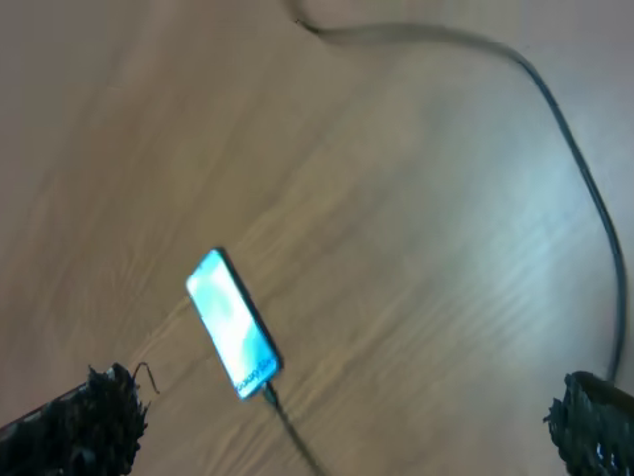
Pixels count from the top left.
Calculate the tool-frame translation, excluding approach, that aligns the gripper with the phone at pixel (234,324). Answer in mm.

left: 137 millimetres, then down: 214 millimetres

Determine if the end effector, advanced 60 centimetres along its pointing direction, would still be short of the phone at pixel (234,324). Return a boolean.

false

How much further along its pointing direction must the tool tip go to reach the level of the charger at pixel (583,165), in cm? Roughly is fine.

22 centimetres

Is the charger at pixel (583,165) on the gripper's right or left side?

right

